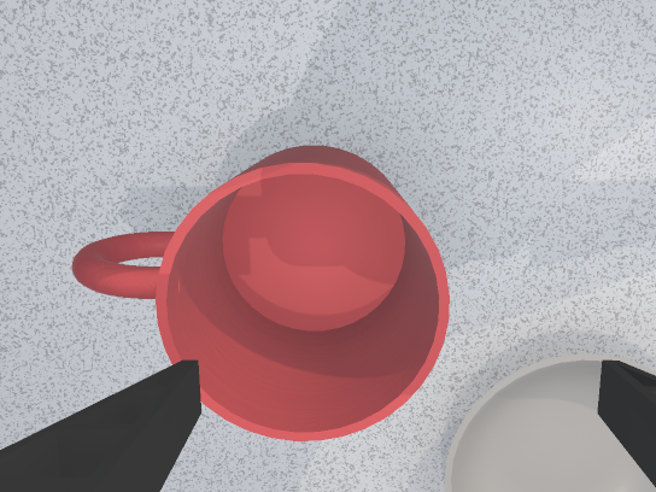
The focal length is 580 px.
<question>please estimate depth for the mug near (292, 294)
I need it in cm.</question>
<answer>25.0 cm</answer>
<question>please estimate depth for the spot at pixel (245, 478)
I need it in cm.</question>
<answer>27.5 cm</answer>
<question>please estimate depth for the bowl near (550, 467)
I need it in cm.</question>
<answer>26.7 cm</answer>
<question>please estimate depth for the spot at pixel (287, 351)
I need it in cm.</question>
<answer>22.9 cm</answer>
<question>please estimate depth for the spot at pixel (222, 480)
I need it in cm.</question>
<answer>27.5 cm</answer>
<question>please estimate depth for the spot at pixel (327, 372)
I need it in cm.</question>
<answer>21.2 cm</answer>
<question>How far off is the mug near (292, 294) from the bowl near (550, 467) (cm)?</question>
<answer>14.7 cm</answer>
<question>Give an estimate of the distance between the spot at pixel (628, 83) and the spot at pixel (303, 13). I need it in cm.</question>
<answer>13.4 cm</answer>
